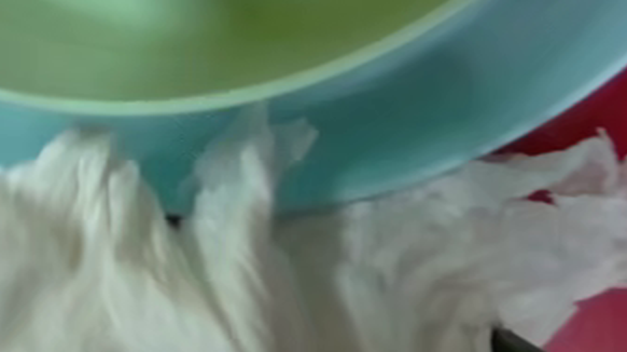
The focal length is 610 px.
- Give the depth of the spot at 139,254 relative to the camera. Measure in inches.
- It's 2.9 in away.
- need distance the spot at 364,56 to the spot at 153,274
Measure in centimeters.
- Around 3.5 cm.
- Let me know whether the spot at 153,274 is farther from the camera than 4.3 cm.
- Yes.
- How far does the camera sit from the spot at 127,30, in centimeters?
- 9.6 cm from the camera.
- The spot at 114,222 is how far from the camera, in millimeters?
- It's 73 mm away.
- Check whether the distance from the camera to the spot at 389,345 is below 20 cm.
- Yes.
